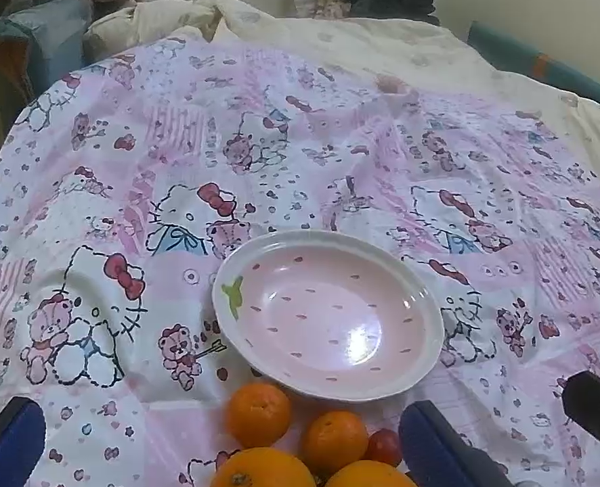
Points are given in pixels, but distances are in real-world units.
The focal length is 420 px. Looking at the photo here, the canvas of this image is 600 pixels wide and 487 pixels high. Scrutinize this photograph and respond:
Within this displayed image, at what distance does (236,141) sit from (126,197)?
0.20 m

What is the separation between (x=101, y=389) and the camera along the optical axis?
0.800 feet

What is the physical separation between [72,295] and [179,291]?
0.296 feet

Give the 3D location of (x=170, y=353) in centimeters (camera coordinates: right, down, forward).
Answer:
(-9.2, 7.9, 28.3)

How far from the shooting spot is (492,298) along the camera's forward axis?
0.41m

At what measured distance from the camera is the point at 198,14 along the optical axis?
3.101 feet

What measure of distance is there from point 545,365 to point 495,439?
13.9 centimetres

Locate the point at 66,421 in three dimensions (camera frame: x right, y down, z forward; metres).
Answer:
(-0.144, 0.111, 0.214)

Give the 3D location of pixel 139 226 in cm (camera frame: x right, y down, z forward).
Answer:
(-15.6, -1.9, 38.7)

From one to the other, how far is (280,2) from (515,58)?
0.94 m

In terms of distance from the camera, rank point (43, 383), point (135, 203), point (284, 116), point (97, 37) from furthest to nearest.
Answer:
point (97, 37)
point (284, 116)
point (135, 203)
point (43, 383)

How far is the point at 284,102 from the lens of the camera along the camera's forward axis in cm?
70.3

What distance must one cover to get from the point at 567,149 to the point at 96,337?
3.307ft

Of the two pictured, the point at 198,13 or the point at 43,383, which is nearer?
the point at 43,383

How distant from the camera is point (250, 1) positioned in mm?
1492

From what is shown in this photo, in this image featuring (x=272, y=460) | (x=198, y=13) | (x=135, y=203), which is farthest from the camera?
(x=198, y=13)

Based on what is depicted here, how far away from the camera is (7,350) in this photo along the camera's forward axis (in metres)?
0.25

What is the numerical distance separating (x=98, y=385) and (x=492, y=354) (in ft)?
1.08

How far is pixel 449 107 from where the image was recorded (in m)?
0.87

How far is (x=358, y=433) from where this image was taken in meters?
0.25

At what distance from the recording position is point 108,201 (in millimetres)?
402

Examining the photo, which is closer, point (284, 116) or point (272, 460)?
point (272, 460)
